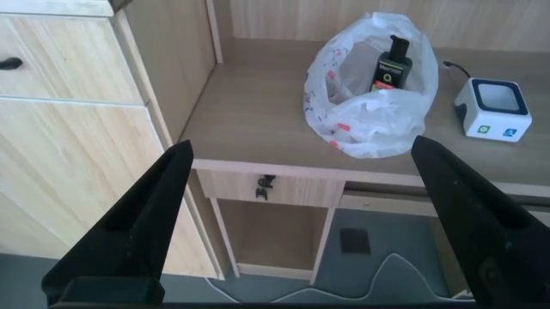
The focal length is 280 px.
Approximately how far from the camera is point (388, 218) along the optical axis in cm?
117.0

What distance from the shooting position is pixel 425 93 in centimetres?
48.6

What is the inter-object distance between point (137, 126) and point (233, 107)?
200mm

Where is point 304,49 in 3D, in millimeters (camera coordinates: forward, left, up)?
(745, -73, 299)

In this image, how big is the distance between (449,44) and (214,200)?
735 millimetres

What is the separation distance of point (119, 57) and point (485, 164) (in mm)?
611

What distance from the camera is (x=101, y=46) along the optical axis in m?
0.36

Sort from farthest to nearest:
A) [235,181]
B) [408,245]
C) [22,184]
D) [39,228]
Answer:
[408,245], [39,228], [22,184], [235,181]

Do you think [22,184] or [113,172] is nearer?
[113,172]

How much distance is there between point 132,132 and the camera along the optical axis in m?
0.47

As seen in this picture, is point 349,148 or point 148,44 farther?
point 349,148

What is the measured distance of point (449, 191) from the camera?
10.3 cm

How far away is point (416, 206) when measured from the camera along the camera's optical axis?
0.57 meters

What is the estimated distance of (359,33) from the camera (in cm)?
58.7

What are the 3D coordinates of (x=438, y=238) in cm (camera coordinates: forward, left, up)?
(107.5, -61.4, -28.7)

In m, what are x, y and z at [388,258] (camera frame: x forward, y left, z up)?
(1.065, -0.417, -0.362)

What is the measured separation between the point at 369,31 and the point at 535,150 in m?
0.39

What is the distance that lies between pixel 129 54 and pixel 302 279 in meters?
0.90

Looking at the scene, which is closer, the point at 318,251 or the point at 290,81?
the point at 290,81

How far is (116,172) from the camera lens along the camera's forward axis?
0.55 metres

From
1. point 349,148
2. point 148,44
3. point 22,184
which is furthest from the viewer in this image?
point 22,184

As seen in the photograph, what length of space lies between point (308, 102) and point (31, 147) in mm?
526

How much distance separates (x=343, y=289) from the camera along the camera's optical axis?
3.282 feet
